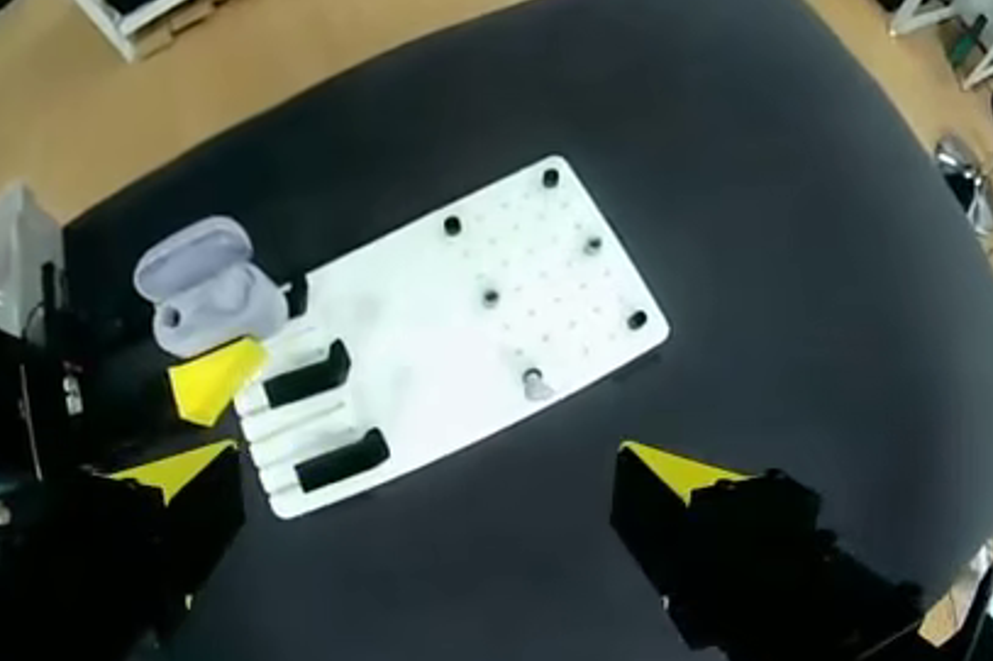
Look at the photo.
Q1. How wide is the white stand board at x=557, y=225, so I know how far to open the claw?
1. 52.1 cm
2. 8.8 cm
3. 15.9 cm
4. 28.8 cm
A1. 3.

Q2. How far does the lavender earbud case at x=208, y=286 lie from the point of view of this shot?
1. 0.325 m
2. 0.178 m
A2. 2.

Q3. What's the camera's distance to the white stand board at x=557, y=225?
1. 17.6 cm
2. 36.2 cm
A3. 2.

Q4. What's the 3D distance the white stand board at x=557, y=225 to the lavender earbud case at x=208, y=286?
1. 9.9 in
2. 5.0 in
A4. 1.

